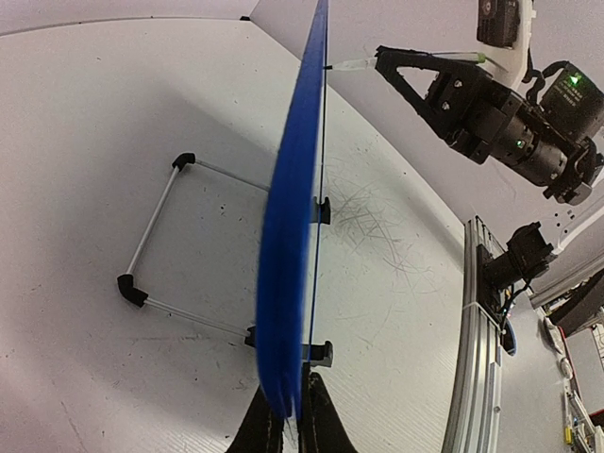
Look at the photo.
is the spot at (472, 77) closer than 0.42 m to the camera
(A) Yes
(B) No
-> (A) Yes
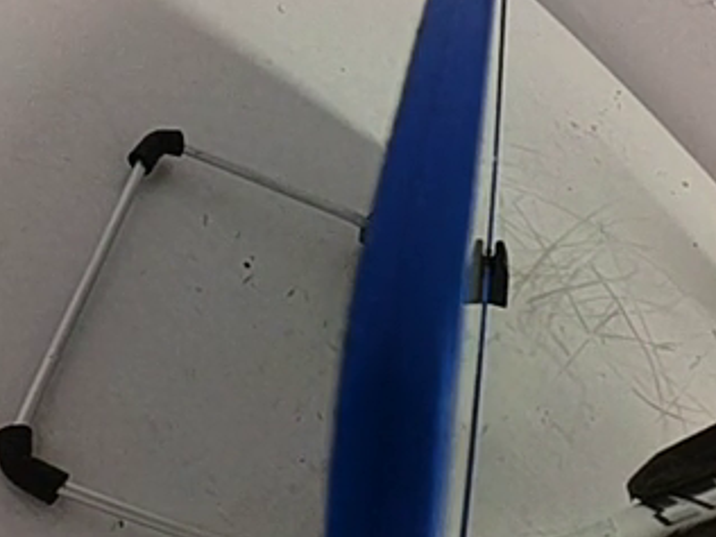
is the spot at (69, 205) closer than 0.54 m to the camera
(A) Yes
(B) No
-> (A) Yes
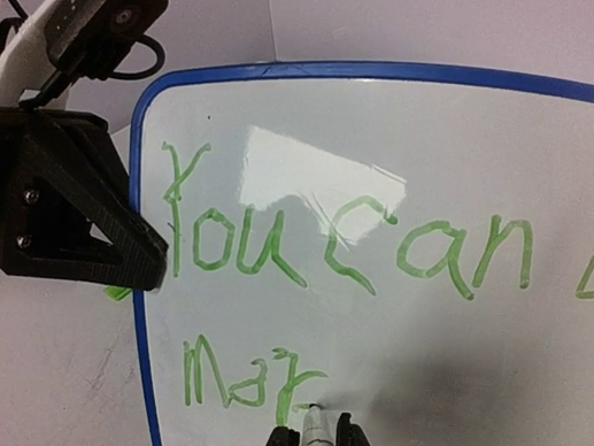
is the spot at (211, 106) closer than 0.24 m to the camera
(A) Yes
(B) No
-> (A) Yes
